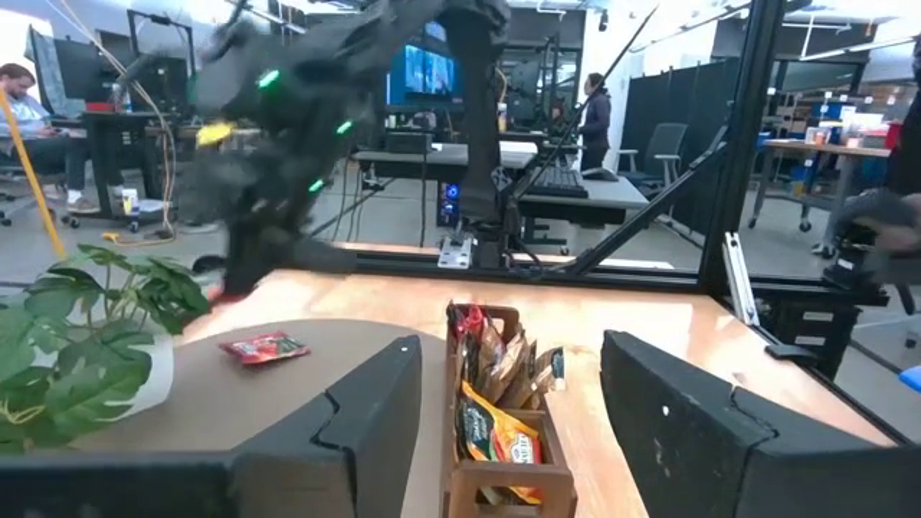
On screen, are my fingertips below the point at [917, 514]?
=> no
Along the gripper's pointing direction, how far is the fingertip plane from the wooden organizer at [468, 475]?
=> 11.0 centimeters
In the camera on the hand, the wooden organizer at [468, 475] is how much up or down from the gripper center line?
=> down 14.7 centimeters
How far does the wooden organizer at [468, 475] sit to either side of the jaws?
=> left 0.8 centimeters
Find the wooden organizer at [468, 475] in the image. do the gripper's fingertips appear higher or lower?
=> higher
